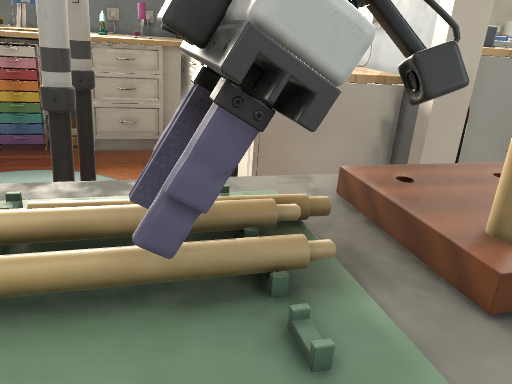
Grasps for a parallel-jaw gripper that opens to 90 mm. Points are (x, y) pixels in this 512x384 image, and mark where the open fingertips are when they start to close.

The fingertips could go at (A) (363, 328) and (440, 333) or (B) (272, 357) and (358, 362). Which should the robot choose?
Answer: B

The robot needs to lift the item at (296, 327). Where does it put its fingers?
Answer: [[274, 346], [340, 338]]

